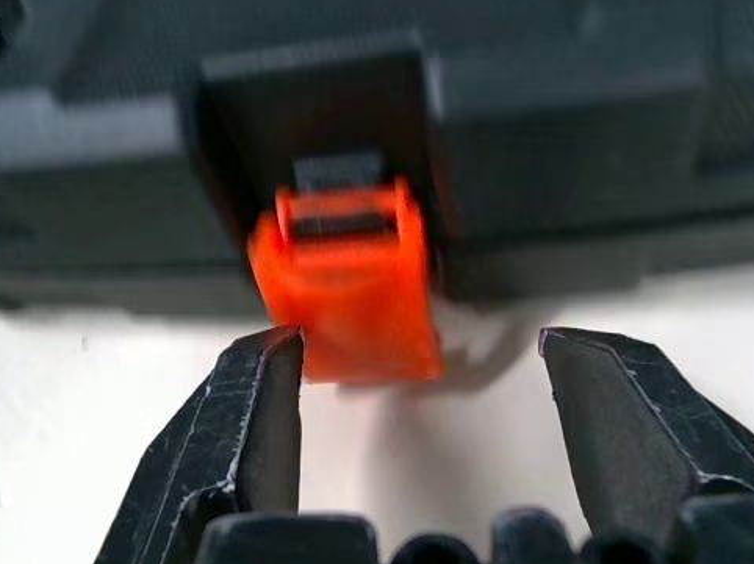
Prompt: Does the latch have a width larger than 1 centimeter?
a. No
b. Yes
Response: b. Yes

